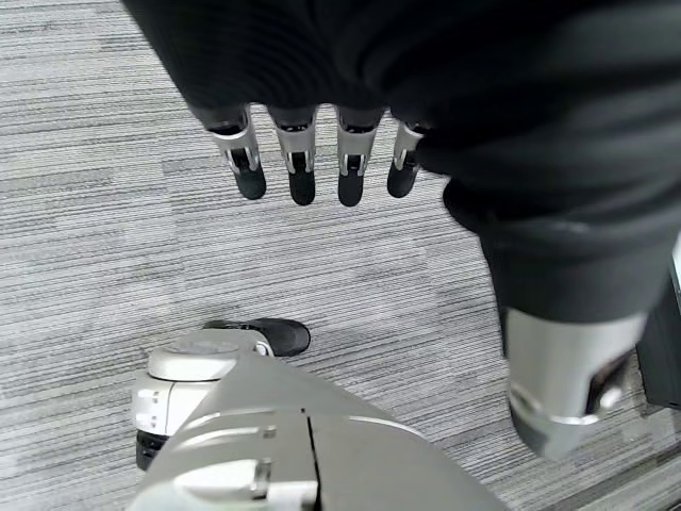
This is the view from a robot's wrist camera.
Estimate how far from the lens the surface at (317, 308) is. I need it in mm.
About 613 millimeters.
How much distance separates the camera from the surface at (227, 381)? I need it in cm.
About 19.2 centimeters.
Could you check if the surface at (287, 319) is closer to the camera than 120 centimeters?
Yes.
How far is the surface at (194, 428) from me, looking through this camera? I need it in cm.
About 12.1 centimeters.
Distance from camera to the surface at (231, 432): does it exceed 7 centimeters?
Yes.
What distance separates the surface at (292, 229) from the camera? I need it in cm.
About 61.3 centimeters.
